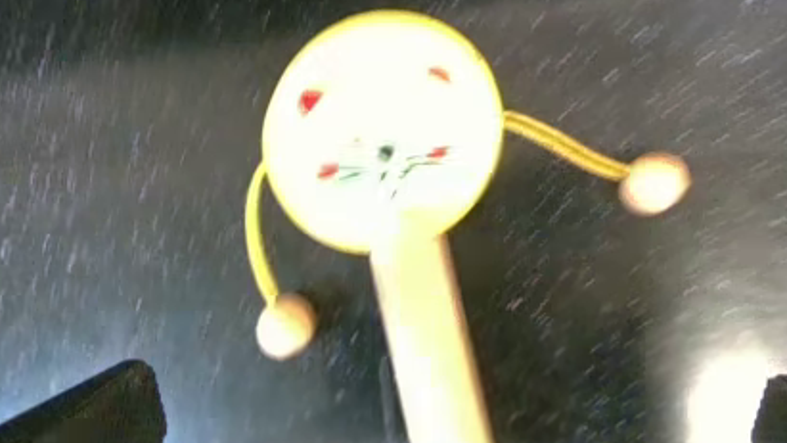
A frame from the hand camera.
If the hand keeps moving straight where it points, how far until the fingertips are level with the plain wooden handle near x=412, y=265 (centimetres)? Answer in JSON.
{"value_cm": 2.2}
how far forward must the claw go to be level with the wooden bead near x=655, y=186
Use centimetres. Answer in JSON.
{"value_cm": 4.0}
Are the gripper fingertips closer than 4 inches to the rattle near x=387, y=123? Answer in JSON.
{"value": true}
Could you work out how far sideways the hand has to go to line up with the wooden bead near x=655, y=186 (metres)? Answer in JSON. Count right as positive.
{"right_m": 0.039}
